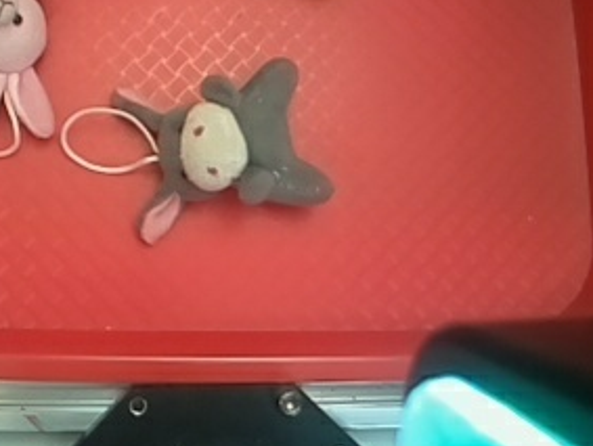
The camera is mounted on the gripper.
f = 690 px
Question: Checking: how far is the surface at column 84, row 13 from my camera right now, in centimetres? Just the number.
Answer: 28.8

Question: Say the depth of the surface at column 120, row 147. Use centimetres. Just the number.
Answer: 28.8

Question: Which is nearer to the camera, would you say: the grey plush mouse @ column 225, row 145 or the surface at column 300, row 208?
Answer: grey plush mouse @ column 225, row 145

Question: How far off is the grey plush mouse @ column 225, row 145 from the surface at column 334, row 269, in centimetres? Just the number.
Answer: 7.9

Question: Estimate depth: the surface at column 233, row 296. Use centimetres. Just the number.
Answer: 29.9

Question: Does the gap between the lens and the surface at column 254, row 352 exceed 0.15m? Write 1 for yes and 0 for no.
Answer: 1

